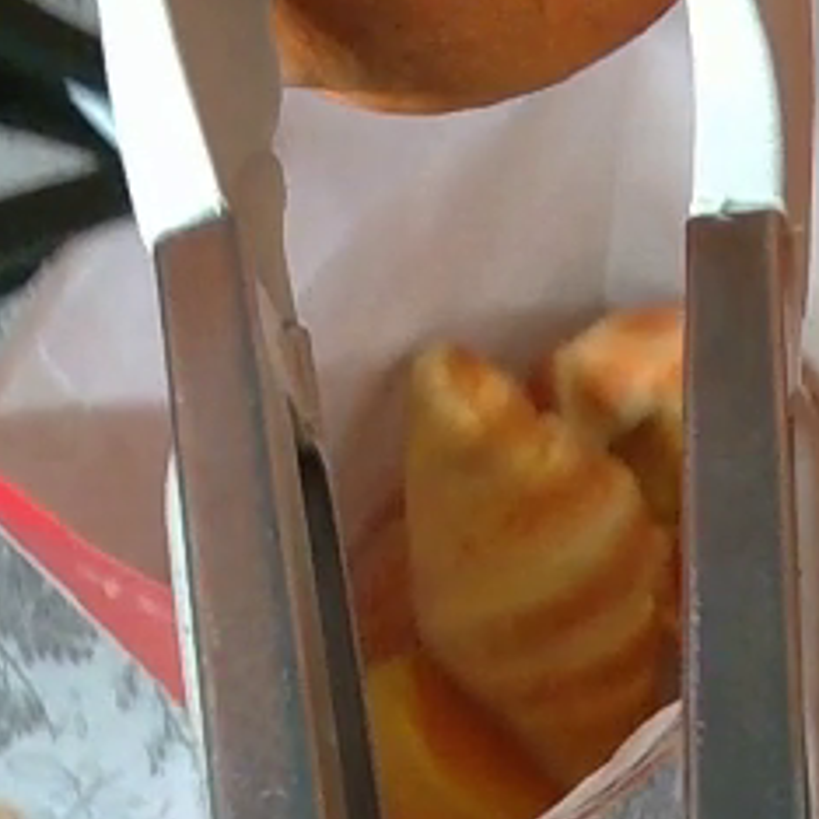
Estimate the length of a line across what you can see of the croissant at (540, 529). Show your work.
True size ≈ 7.4 cm
Opposite edges: (423, 647), (611, 459)
Apparent size = sqrt((611 - 423)^2 + (647 - 459)^2) = 266 px
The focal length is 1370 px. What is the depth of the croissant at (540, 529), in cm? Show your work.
Depth = focal length * true size / apparent size = 1370 * 7.4 / 266 = 38.1 cm
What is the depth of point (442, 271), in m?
0.350
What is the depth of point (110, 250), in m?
0.245
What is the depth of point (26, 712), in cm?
47.9
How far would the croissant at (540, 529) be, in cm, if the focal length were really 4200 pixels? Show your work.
Depth = focal length * true size / apparent size = 4200 * 7.4 / 266 = 116.8 cm
